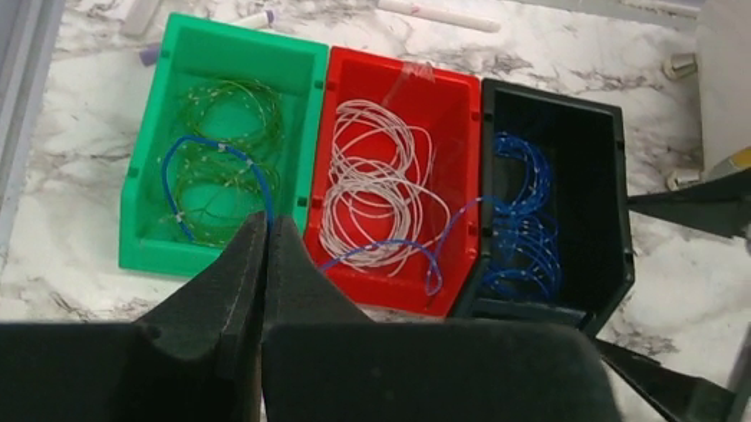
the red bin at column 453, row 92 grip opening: 12 cm.
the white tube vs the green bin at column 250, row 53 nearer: The green bin.
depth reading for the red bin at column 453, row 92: 44 cm.
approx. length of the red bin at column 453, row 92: 18 cm.
